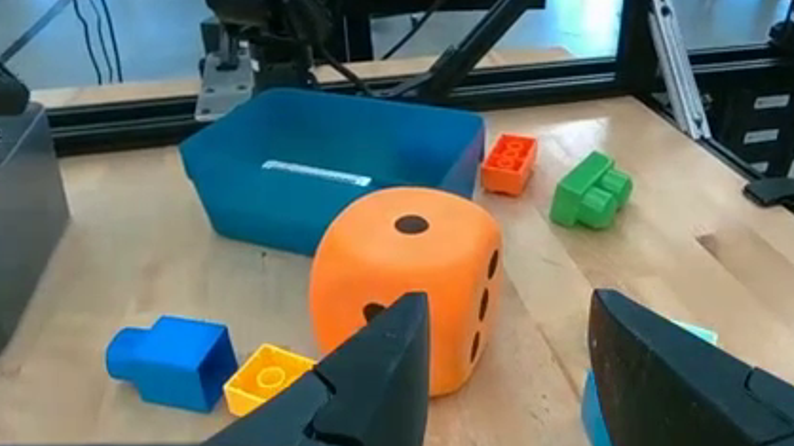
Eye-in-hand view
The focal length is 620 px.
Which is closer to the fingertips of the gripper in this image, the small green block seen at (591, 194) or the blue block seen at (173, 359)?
blue block
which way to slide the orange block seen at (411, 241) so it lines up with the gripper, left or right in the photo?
right
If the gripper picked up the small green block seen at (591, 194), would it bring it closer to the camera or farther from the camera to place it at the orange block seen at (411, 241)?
closer
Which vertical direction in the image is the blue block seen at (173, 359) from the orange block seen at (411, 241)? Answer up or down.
down
